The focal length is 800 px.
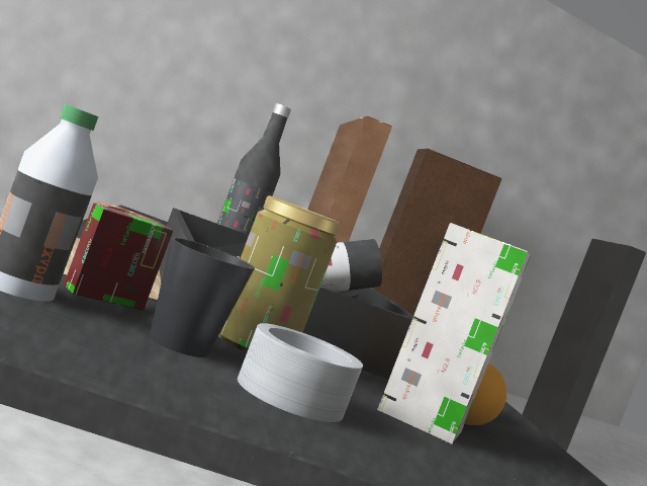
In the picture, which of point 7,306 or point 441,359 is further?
point 441,359

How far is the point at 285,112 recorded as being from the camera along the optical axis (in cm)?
142.1

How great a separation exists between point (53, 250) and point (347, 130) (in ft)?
7.233

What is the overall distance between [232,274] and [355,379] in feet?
0.450

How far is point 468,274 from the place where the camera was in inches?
29.22

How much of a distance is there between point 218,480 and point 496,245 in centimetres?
156.1

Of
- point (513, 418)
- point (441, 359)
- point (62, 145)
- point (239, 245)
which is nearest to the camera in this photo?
point (62, 145)

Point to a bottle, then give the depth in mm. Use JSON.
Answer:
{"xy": [48, 208], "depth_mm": 670}

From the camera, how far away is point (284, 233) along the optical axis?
783 millimetres

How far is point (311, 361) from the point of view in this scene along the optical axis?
25.04 inches

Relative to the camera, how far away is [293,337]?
0.719 meters

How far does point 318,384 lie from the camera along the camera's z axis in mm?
639

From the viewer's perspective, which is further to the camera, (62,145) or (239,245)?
(239,245)

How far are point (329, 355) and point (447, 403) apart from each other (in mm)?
122

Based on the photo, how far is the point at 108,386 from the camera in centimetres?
53.4

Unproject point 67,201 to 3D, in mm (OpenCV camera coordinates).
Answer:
(-216, -35, 677)

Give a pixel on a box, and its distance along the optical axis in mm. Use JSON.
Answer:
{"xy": [453, 332], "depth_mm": 743}

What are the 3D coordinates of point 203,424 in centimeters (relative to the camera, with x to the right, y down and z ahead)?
(-7.9, 12.0, 53.0)

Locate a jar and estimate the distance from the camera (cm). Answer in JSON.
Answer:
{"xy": [281, 269], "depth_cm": 78.4}

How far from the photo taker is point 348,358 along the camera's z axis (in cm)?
69.7
